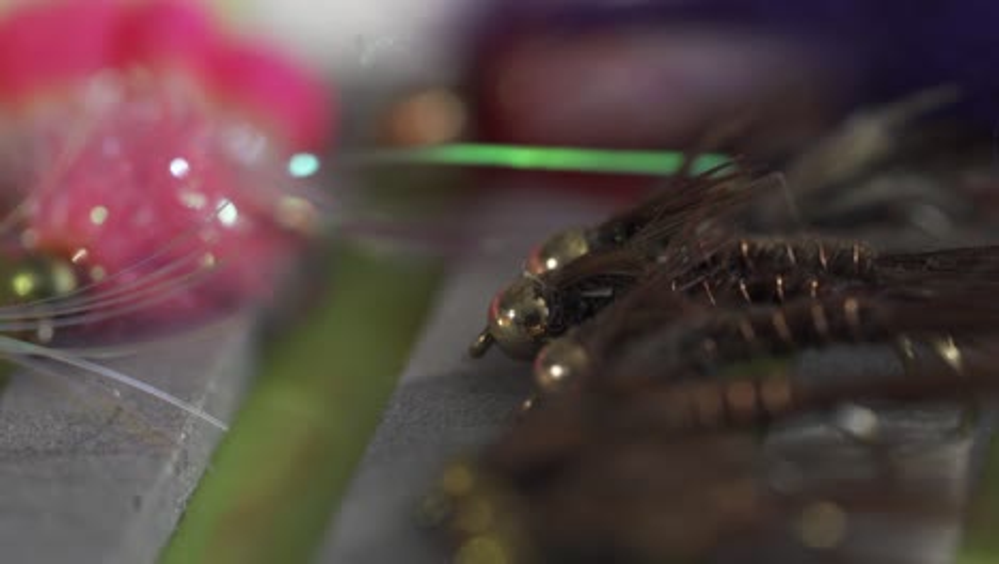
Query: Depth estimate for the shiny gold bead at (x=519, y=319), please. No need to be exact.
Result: 84 mm
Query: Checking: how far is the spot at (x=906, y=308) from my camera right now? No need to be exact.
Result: 78 mm
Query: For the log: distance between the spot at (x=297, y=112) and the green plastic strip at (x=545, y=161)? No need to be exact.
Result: 12 mm
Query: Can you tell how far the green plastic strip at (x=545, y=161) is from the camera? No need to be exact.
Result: 100 mm
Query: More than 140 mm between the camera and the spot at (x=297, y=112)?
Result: no
